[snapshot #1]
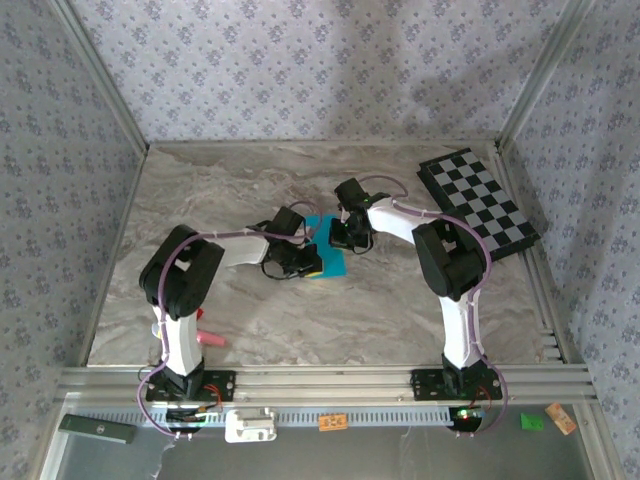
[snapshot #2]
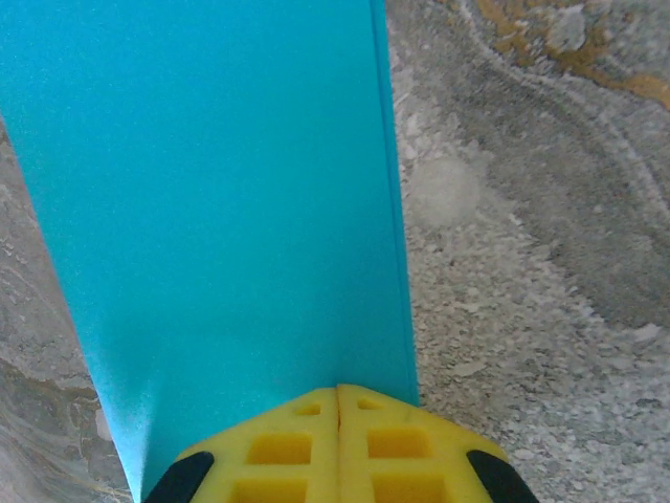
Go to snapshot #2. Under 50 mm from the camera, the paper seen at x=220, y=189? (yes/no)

No.

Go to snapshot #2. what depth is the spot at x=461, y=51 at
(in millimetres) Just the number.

64

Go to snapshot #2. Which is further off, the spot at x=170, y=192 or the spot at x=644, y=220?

spot at x=170, y=192

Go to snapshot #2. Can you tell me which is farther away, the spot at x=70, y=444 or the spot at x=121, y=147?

spot at x=70, y=444

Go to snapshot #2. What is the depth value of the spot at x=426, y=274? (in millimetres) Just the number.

77

